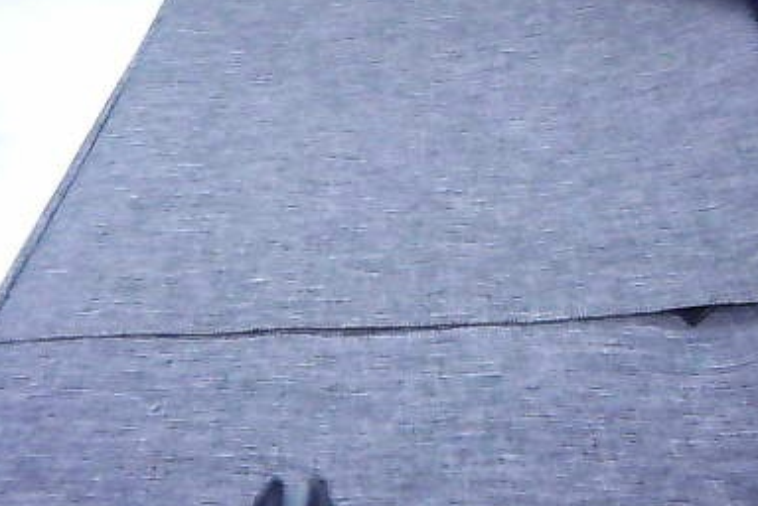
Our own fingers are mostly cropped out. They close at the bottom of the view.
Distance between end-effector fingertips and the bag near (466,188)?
22.9 cm

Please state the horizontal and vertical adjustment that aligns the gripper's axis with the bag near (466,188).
right: 3.6 cm, down: 9.9 cm

